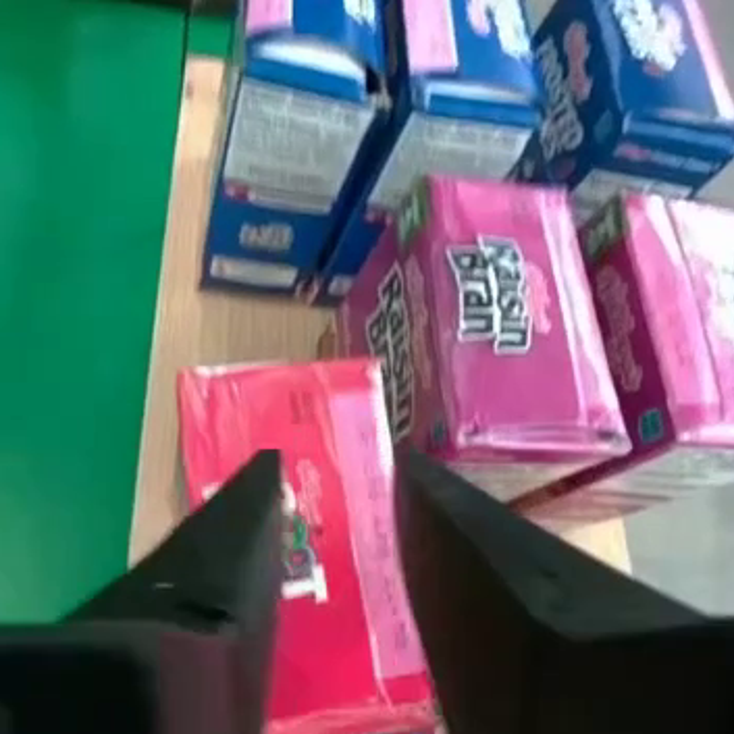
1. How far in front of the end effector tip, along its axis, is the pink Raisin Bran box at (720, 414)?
4.7cm
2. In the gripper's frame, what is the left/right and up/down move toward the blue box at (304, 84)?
0.7cm to the left, 6.4cm up
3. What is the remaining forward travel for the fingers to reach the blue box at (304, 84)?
9.4cm
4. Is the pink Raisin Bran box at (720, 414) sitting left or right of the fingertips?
right
